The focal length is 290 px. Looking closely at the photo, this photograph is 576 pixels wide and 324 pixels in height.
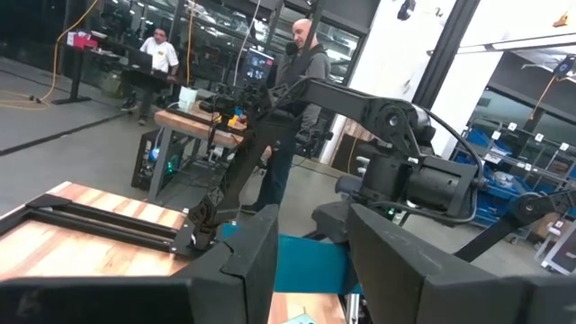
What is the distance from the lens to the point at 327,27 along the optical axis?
15.255ft

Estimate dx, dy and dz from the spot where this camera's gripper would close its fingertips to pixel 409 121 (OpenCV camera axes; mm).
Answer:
(142, -74, 258)

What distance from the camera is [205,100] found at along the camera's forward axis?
202.1cm

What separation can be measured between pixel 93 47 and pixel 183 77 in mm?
1180

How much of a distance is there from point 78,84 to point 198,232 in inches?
186.71

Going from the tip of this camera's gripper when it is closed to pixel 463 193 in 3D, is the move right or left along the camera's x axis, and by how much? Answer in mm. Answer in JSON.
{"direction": "right", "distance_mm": 186}

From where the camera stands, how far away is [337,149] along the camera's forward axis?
5.012 meters

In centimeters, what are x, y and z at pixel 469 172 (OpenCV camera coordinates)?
(20.8, 0.9, 33.5)

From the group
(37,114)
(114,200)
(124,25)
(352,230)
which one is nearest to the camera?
(352,230)

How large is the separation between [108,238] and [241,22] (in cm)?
428.8

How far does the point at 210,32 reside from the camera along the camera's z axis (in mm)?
4264

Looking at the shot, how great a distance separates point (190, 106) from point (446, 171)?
199.6 cm

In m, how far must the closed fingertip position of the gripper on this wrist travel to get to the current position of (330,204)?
0.296

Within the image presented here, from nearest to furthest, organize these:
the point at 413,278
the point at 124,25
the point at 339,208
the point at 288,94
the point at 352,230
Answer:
1. the point at 413,278
2. the point at 352,230
3. the point at 339,208
4. the point at 288,94
5. the point at 124,25

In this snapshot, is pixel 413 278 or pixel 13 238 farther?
pixel 13 238

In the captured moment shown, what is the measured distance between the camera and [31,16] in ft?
13.450

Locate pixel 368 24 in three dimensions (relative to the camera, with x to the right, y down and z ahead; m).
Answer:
(1.239, -2.205, 4.560)

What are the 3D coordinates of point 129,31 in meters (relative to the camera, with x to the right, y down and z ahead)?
(-2.282, -1.899, 4.096)

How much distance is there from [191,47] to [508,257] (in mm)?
5423

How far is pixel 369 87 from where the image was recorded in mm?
4606

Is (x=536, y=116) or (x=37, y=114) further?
(x=536, y=116)

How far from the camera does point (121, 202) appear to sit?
0.800 meters

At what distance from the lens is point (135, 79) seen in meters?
4.121

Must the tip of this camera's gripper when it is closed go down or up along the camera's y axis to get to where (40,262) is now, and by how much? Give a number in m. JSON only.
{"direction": "down", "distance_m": 0.161}

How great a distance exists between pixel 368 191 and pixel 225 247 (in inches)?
13.53

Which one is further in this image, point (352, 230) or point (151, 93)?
point (151, 93)

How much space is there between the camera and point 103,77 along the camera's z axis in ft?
14.622
